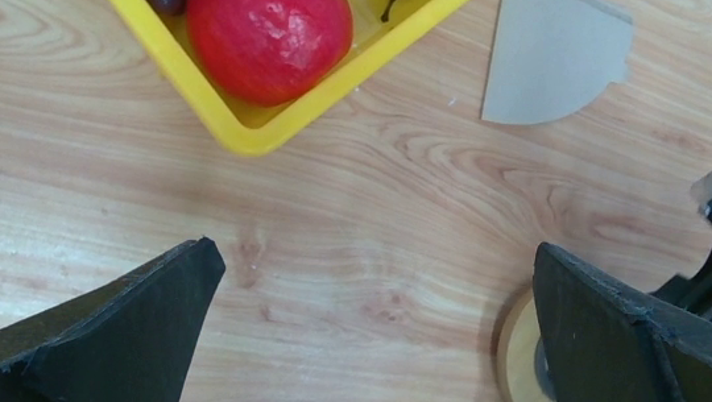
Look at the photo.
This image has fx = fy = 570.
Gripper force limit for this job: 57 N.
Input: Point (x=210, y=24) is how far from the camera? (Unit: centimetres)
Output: 25.1 cm
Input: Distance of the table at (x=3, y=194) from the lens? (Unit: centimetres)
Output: 27.7 cm
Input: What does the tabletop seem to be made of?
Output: It seems to be made of wood or a wood-look laminate.
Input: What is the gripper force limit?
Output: The gripper force limit is 57 N.
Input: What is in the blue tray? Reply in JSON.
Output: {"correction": "The tray is yellow, not blue", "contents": "a red fruit-like object and parts of other items"}
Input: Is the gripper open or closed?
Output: It is open.
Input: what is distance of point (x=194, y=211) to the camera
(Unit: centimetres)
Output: 30.7 cm
